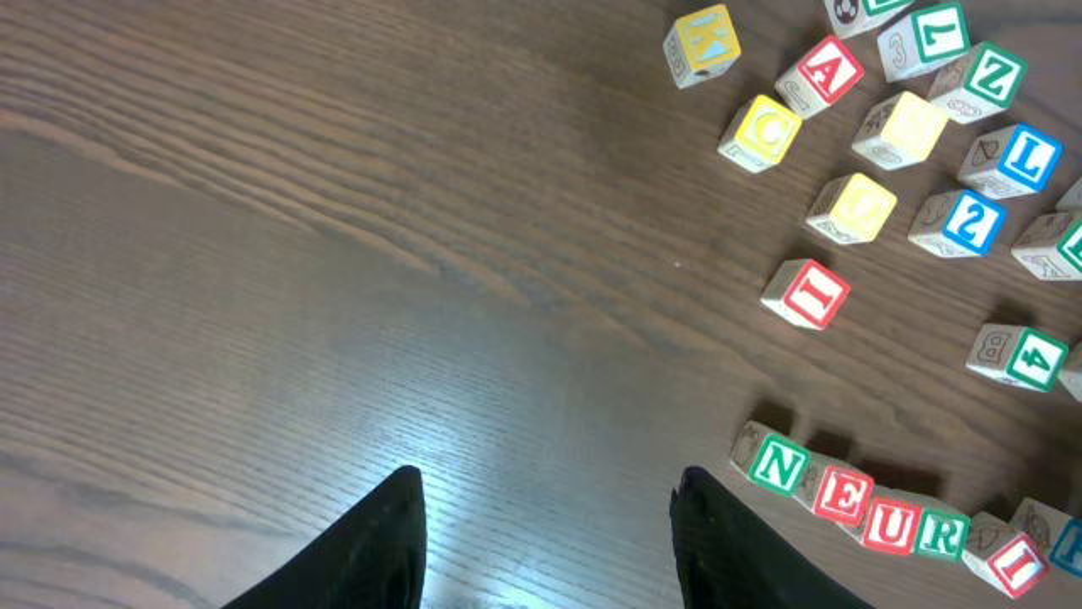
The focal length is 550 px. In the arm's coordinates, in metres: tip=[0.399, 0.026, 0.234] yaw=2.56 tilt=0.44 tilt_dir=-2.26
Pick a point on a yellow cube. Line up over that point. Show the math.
Yellow cube: pixel (854, 203)
Where the gripper would land: (522, 353)
Gap right in the image ≈ 0.187 m
Gap up in the image ≈ 0.089 m
Image right, in the arm's axes = (cos(yaw), sin(yaw)) = (cos(2.56), sin(2.56)) = (-0.836, 0.549)
Image up, in the arm's axes = (-sin(yaw), cos(yaw)) = (-0.549, -0.836)
Move = gap right × image right + gap up × image up = 0.187 × (-0.836, 0.549) + 0.089 × (-0.549, -0.836) = (-0.205, 0.028) m
Goal = tip + move = (0.399, 0.026) + (-0.205, 0.028) = (0.194, 0.054) m
Distance to move = √((-0.205)² + 0.028²) = 0.207 m
Already lined up (within 0.02 m)? 0.207 ≥ 0.02, so no
